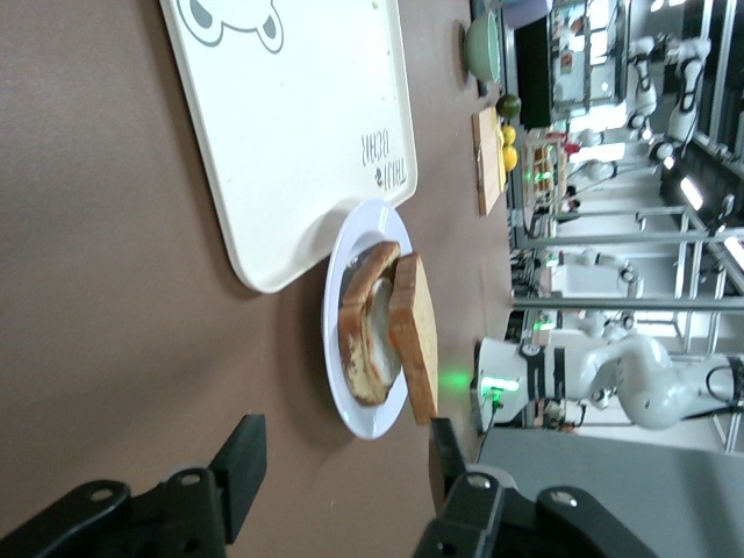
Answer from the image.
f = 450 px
Input: I need the approach-axis distance from the fingertips to the top slice @ (416, 336). In millimetres, please.
Output: 195 mm
Input: Determine the lateral and vertical displacement of the end effector required to align it with the top slice @ (416, 336) in the gripper's own frame. In millimetres, please.
Output: right by 42 mm / up by 4 mm
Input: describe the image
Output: A sideways wrist-cam view of a brown table with bread on a white plate next to a white tray with a cartoon drawing, black gripper fingers at the bottom edge, and white robot arms in a lab behind.
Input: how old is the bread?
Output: can't tell from the photo
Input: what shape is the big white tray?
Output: It's a rectangle with rounded corners.
